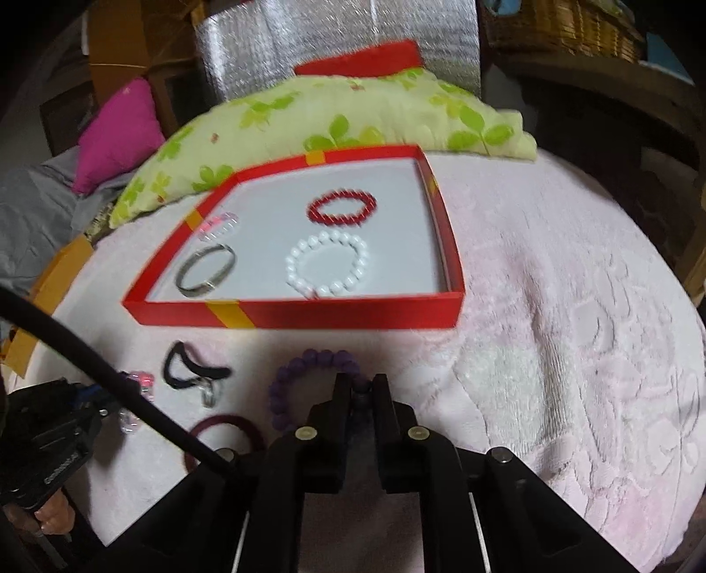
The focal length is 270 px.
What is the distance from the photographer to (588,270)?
0.170m

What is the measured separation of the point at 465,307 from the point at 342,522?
0.142 metres

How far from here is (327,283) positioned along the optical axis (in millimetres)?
182

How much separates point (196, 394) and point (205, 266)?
0.419ft

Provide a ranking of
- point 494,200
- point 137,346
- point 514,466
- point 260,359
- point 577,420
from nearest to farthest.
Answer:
point 514,466, point 577,420, point 260,359, point 137,346, point 494,200

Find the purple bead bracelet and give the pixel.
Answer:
(308, 366)

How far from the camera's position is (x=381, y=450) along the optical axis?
7.5 centimetres

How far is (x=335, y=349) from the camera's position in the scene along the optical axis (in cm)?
15.2

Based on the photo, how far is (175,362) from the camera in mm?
160

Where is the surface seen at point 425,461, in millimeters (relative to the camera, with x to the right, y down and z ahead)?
(19, 44, 68)

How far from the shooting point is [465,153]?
1.155ft

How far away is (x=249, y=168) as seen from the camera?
0.332 metres

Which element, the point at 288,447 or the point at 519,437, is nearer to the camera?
the point at 288,447

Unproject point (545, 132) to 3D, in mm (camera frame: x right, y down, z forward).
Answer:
(672, -641, 636)

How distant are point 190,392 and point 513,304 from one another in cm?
22.0

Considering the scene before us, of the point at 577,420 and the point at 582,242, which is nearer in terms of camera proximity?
the point at 577,420

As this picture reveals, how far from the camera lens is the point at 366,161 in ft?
1.043

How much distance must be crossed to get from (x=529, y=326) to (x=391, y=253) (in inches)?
4.35
